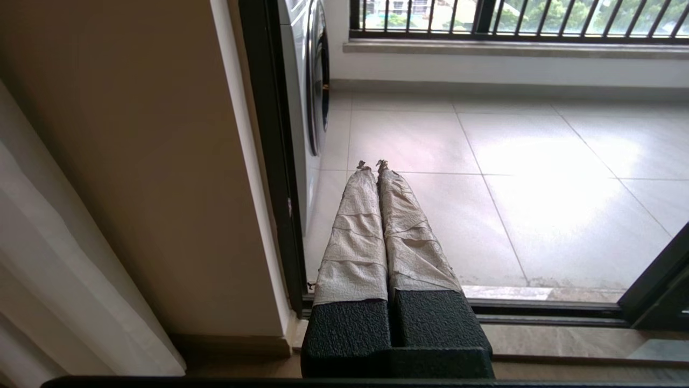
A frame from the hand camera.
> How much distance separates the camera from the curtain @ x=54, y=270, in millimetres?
From where the picture was taken, the curtain @ x=54, y=270 is about 421 millimetres away.
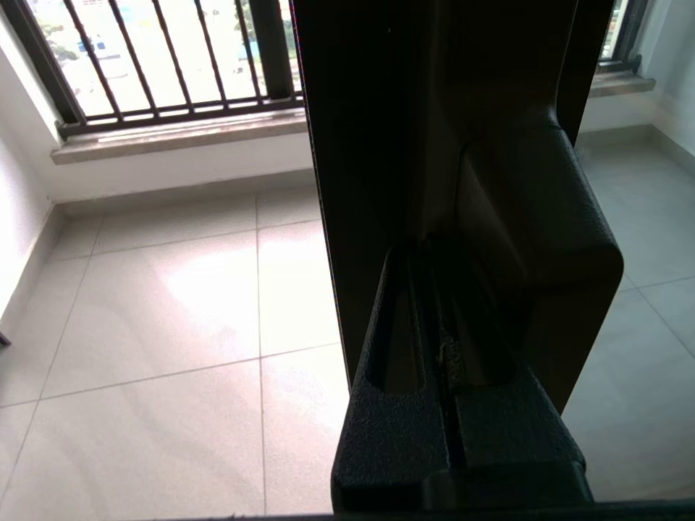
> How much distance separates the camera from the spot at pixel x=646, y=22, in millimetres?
From where the picture was taken, the spot at pixel x=646, y=22 is about 1931 millimetres away.
